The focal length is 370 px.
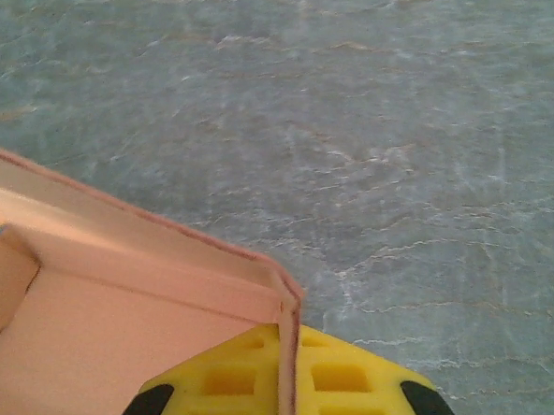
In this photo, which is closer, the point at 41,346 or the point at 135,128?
the point at 41,346

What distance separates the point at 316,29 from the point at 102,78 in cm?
15.5

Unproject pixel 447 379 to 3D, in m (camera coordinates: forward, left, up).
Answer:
(0.197, -0.093, -0.094)

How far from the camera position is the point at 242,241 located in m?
0.219

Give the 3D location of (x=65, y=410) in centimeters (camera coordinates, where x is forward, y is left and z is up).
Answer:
(18.3, 10.6, -10.1)

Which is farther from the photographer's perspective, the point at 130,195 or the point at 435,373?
the point at 130,195

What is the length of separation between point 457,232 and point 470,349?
0.218 ft

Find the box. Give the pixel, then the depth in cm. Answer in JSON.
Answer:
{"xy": [111, 329], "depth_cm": 19.4}

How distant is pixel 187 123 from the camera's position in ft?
0.791

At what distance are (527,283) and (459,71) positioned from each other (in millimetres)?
148

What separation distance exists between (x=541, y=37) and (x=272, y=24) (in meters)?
0.197

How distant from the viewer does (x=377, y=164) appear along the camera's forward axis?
0.233 meters

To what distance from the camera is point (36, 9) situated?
26.8cm

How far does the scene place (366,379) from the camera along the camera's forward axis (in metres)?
0.068

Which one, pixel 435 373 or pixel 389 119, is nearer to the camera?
pixel 435 373

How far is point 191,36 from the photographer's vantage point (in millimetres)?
261

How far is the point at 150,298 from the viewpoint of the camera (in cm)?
19.9

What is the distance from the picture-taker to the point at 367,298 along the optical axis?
0.685ft
